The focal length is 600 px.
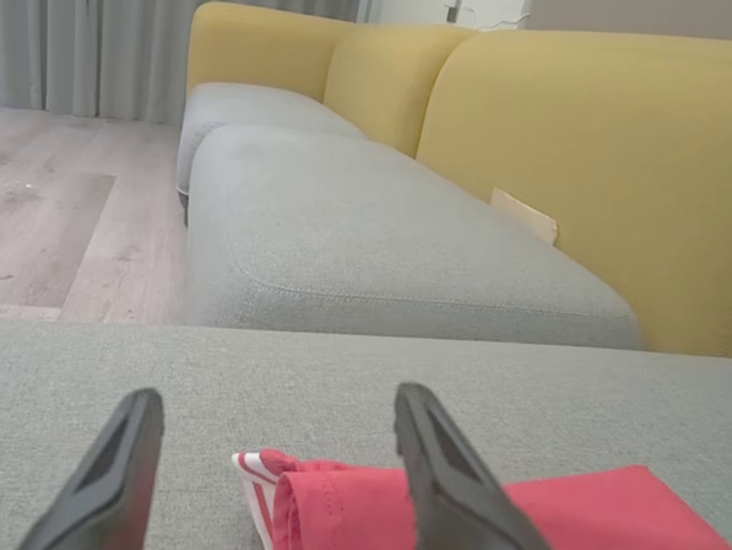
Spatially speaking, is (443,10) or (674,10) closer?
(674,10)

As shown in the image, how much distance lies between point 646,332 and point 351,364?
1.934 ft

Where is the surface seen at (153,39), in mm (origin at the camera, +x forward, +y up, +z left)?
(3450, 1343, 1215)

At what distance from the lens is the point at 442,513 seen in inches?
3.12

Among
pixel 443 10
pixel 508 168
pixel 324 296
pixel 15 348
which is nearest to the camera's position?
pixel 15 348

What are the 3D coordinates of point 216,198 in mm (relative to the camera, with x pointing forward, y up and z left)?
(1014, 130, 255)

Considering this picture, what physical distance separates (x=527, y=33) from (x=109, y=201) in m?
1.33

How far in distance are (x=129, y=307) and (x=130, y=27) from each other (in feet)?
8.86

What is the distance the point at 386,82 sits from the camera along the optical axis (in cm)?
201.8

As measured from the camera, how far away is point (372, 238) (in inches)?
31.49

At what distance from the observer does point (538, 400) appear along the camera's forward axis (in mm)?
429

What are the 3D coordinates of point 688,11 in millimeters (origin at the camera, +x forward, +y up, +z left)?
(1356, 521, -637)

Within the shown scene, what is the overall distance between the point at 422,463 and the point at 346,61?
2.63 metres

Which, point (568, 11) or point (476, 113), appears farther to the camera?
point (568, 11)

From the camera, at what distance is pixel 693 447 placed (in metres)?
0.41

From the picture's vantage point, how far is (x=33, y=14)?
3191 mm

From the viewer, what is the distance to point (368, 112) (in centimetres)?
214.8

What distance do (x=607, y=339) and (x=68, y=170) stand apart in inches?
82.91

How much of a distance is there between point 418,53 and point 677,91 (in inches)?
39.94

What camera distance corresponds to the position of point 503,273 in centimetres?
80.5

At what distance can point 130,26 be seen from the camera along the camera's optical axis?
3.39 m

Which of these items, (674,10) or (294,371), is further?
(674,10)

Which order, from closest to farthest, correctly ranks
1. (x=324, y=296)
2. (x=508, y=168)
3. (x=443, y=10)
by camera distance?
(x=324, y=296), (x=508, y=168), (x=443, y=10)
